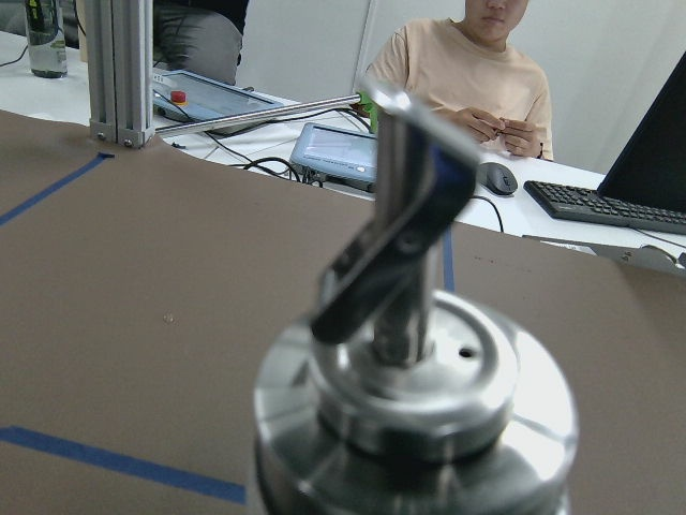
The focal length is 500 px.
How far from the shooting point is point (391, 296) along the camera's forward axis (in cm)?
12.9

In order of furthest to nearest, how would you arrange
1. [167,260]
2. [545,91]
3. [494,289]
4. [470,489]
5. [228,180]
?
[545,91] > [228,180] > [494,289] > [167,260] > [470,489]

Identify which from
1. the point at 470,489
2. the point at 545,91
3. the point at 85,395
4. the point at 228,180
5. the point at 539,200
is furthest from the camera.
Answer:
the point at 545,91

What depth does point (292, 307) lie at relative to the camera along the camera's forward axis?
0.406 m

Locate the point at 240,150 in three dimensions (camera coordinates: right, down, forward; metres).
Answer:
(-0.189, -0.192, 0.904)

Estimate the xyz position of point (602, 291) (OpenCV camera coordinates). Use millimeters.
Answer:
(278, 38, 533)

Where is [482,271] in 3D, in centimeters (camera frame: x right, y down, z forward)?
(14.4, 1.7, 51.5)

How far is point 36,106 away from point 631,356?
1.003 metres

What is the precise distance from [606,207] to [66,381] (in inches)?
38.76

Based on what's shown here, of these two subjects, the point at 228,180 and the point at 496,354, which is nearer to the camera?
the point at 496,354

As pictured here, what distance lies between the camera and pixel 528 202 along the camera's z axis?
3.209 feet

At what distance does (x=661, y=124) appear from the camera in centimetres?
61.2

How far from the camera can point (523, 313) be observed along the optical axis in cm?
46.5

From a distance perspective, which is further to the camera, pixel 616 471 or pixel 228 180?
pixel 228 180

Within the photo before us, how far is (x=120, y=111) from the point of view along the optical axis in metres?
0.561

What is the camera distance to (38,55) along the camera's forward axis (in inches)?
40.24

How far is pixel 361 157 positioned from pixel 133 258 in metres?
0.587

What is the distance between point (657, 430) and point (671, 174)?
0.421 m

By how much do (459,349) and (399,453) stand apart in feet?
0.116

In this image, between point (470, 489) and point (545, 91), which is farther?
point (545, 91)

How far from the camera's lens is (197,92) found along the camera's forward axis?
3.463 ft

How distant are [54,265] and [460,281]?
1.178ft

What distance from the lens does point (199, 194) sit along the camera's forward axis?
53.2 cm
